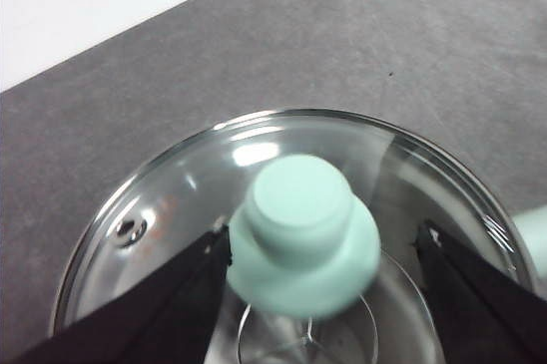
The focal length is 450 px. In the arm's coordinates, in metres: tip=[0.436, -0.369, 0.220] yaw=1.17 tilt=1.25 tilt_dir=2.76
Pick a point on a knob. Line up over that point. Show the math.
Knob: at (300, 232)
Going straight down, the gripper lands at: (328, 253)
Offset right in the picture ≈ -0.007 m
Offset up in the picture ≈ 0.002 m
Picture right, in the arm's axes = (cos(yaw), sin(yaw)) = (cos(1.17), sin(1.17)) = (0.390, 0.921)
Picture up, in the arm's axes = (-sin(yaw), cos(yaw)) = (-0.921, 0.390)
Move = offset right · picture right + offset up · picture up = -0.007 · (0.390, 0.921) + 0.002 · (-0.921, 0.390) = (-0.005, -0.006) m
New position = tip + move = (0.436, -0.369) + (-0.005, -0.006) = (0.431, -0.375) m
Length of the move = √((-0.005)² + (-0.006)²) = 0.008 m
Lined up already (within 0.02 m)? 0.008 < 0.02, so yes
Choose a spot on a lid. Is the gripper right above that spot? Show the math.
Lid: at (197, 187)
Going straight down, the gripper lands at: (328, 253)
Offset right in the picture ≈ -0.058 m
Offset up in the picture ≈ 0.061 m
Picture right, in the arm's axes = (cos(yaw), sin(yaw)) = (cos(1.17), sin(1.17)) = (0.390, 0.921)
Picture up, in the arm's axes = (-sin(yaw), cos(yaw)) = (-0.921, 0.390)
Move = offset right · picture right + offset up · picture up = -0.058 · (0.390, 0.921) + 0.061 · (-0.921, 0.390) = (-0.079, -0.030) m
New position = tip + move = (0.436, -0.369) + (-0.079, -0.030) = (0.357, -0.399) m
Length of the move = √((-0.079)² + (-0.030)²) = 0.085 m
Lined up (within 0.02 m)? 0.085 ≥ 0.02, so no
